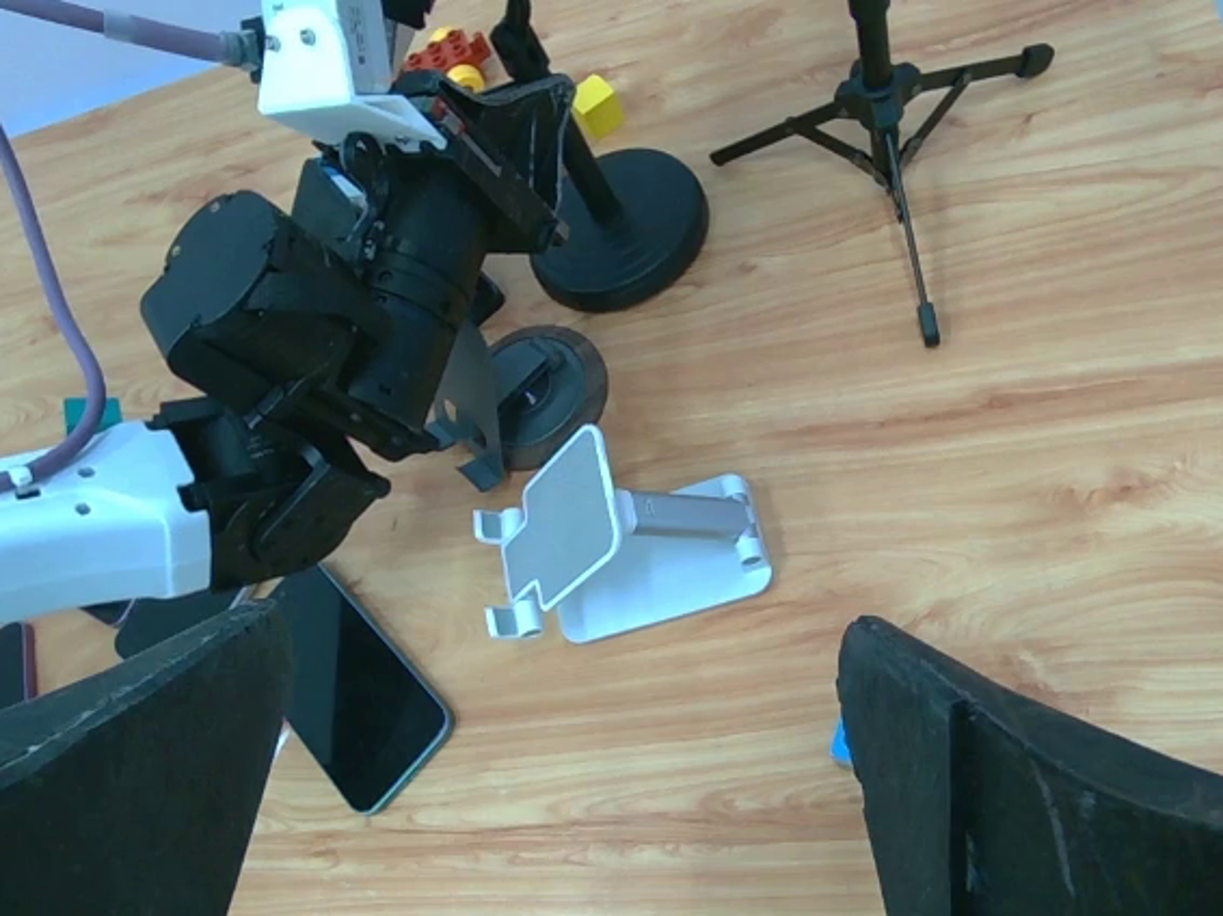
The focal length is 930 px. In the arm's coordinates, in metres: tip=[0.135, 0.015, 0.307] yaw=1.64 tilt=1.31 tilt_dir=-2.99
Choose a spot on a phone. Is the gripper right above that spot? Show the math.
Phone: pixel (366, 714)
Where the gripper would land: (798, 816)
Offset right in the image: about -0.220 m
Offset up in the image: about 0.059 m
Image right, in the arm's axes = (cos(yaw), sin(yaw)) = (cos(1.64), sin(1.64)) = (-0.069, 0.998)
Image up, in the arm's axes = (-sin(yaw), cos(yaw)) = (-0.998, -0.069)
Move = offset right * image right + offset up * image up = -0.220 * (-0.069, 0.998) + 0.059 * (-0.998, -0.069) = (-0.044, -0.224) m
Target = tip + move = (0.135, 0.015) + (-0.044, -0.224) = (0.091, -0.209) m
Distance to move = sqrt((-0.044)^2 + (-0.224)^2) = 0.228 m
Lined up (within 0.02 m)? 0.228 >= 0.02, so no
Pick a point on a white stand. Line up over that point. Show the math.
White stand: pixel (690, 556)
Where the gripper would land: (798, 816)
Offset right in the image: about -0.040 m
Offset up in the image: about 0.125 m
Image right, in the arm's axes = (cos(yaw), sin(yaw)) = (cos(1.64), sin(1.64)) = (-0.069, 0.998)
Image up, in the arm's axes = (-sin(yaw), cos(yaw)) = (-0.998, -0.069)
Move = offset right * image right + offset up * image up = -0.040 * (-0.069, 0.998) + 0.125 * (-0.998, -0.069) = (-0.122, -0.049) m
Target = tip + move = (0.135, 0.015) + (-0.122, -0.049) = (0.013, -0.034) m
Distance to move = sqrt((-0.122)^2 + (-0.049)^2) = 0.131 m
Lined up before moving (within 0.02 m)? 0.131 >= 0.02, so no
